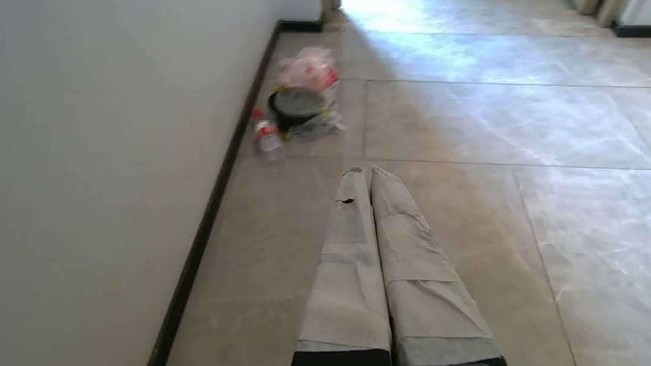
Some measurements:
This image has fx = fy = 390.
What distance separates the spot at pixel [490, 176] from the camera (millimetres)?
approx. 1034 mm
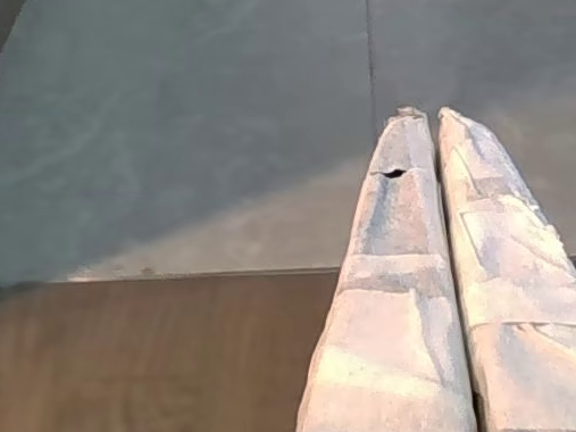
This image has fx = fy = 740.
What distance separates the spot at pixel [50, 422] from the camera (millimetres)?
approx. 815 mm
